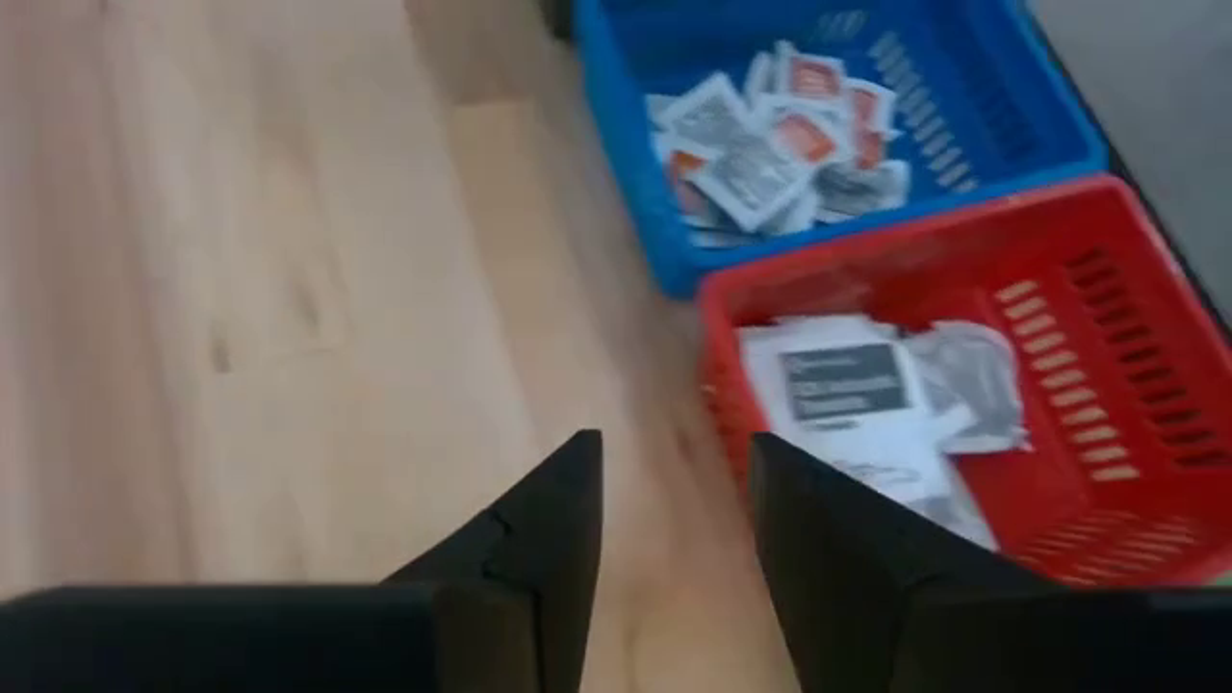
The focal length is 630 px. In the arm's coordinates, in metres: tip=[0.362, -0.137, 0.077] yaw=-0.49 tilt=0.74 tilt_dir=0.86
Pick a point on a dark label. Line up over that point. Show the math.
Dark label: at (844, 382)
Spot straight below the gripper: (598, 509)
Error right in the picture ≈ 0.063 m
Error up in the picture ≈ 0.033 m
Picture right, in the arm's axes = (cos(yaw), sin(yaw)) = (cos(-0.49), sin(-0.49)) = (0.882, -0.471)
Picture up, in the arm's axes = (-sin(yaw), cos(yaw)) = (0.471, 0.882)
Move = error right × picture right + error up × picture up = 0.063 × (0.882, -0.471) + 0.033 × (0.471, 0.882) = (0.071, -0.001) m
Target = tip + move = (0.362, -0.137) + (0.071, -0.001) = (0.433, -0.138) m
Length of the move = √(0.071² + (-0.001)²) = 0.071 m
Already lined up (within 0.02 m)? 0.071 ≥ 0.02, so no
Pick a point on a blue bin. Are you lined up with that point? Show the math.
Blue bin: at (1003, 137)
Spot straight below the gripper: (598, 509)
Error right in the picture ≈ 0.138 m
Error up in the picture ≈ 0.129 m
Picture right, in the arm's axes = (cos(yaw), sin(yaw)) = (cos(-0.49), sin(-0.49)) = (0.882, -0.471)
Picture up, in the arm's axes = (-sin(yaw), cos(yaw)) = (0.471, 0.882)
Move = error right × picture right + error up × picture up = 0.138 × (0.882, -0.471) + 0.129 × (0.471, 0.882) = (0.182, 0.049) m
Target = tip + move = (0.362, -0.137) + (0.182, 0.049) = (0.544, -0.088) m
Length of the move = √(0.182² + 0.049²) = 0.188 m
Lined up (within 0.02 m)? 0.188 ≥ 0.02, so no
